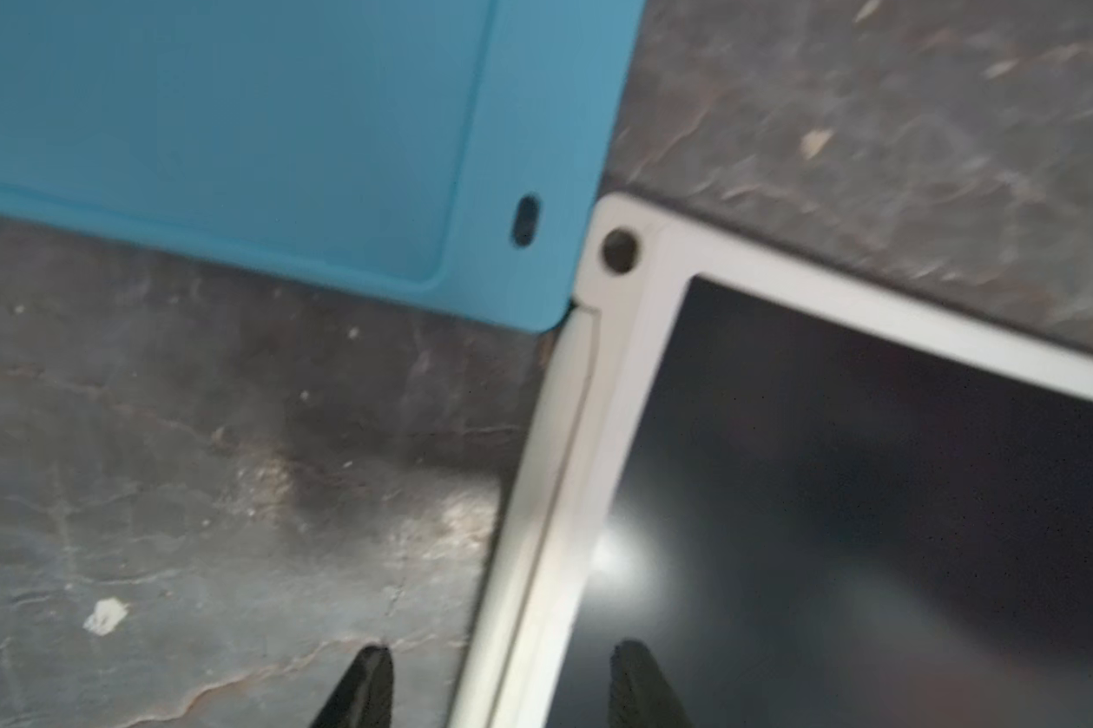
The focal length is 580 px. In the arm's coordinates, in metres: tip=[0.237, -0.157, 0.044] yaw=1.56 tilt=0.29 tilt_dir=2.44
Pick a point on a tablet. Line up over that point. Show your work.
Tablet: at (956, 554)
Spot straight below the gripper: (467, 564)
Error right in the picture ≈ 0.124 m
Error up in the picture ≈ -0.011 m
Picture right, in the arm's axes = (cos(yaw), sin(yaw)) = (cos(1.56), sin(1.56)) = (0.011, 1.000)
Picture up, in the arm's axes = (-sin(yaw), cos(yaw)) = (-1.000, 0.011)
Move = error right × picture right + error up × picture up = 0.124 × (0.011, 1.000) + (-0.011) × (-1.000, 0.011) = (0.012, 0.124) m
Goal = tip + move = (0.237, -0.157) + (0.012, 0.124) = (0.249, -0.033) m
Distance to move = √(0.012² + 0.124²) = 0.125 m
Already lined up (within 0.02 m)? 0.125 ≥ 0.02, so no
